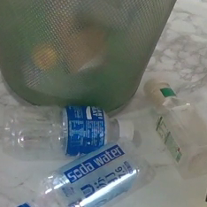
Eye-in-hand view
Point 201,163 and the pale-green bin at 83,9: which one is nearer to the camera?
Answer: the pale-green bin at 83,9
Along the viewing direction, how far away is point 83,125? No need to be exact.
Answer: ~0.43 m
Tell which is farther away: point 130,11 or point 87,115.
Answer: point 87,115
